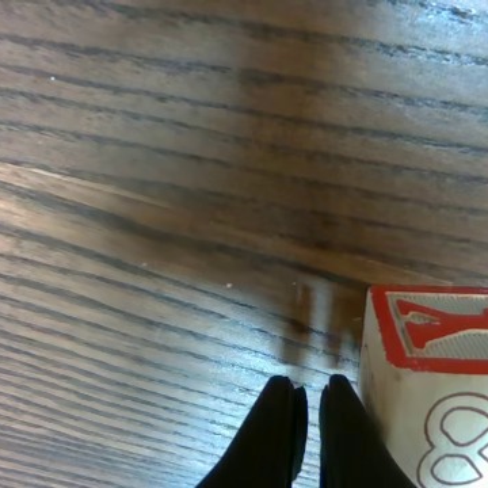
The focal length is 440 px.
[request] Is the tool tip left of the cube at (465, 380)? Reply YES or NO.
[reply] YES
